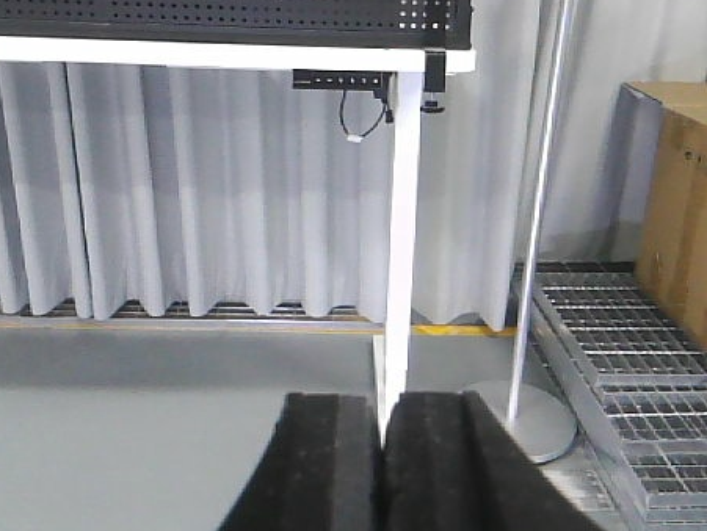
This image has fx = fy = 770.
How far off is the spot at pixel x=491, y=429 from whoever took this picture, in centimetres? 10.6 cm
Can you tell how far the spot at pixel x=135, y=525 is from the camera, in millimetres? 1415 mm
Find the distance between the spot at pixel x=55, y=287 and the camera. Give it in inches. 81.0 in
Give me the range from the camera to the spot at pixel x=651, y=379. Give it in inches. 59.5 in
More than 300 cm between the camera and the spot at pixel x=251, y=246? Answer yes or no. no
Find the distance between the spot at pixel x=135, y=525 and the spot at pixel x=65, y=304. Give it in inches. 33.8 in
